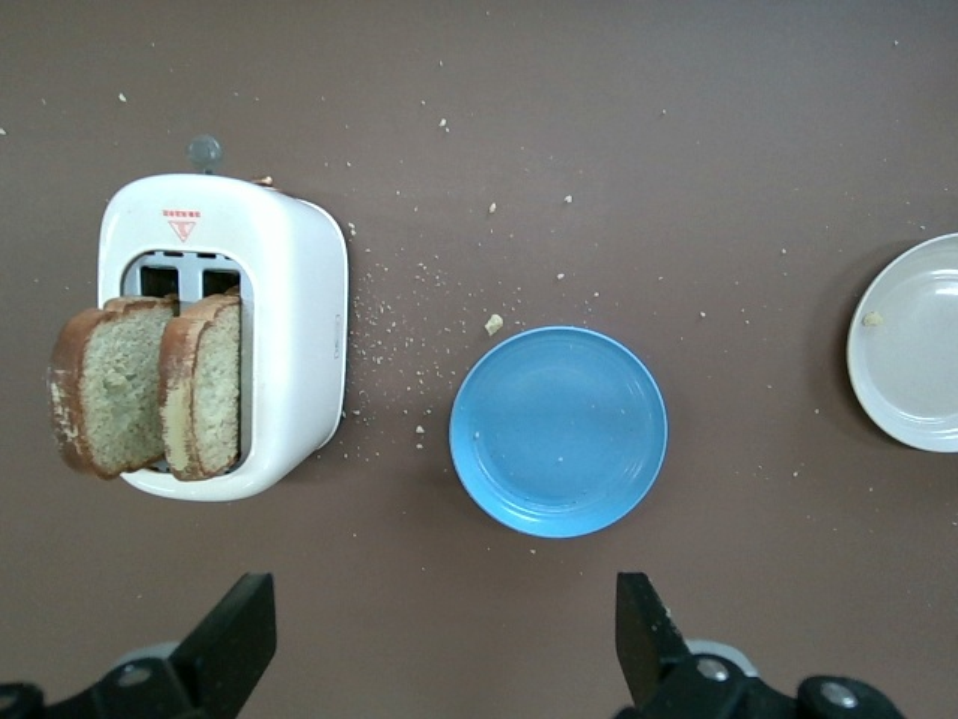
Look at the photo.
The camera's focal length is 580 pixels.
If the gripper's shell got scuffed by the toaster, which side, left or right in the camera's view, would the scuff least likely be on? right
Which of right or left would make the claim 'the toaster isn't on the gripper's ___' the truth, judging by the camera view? right
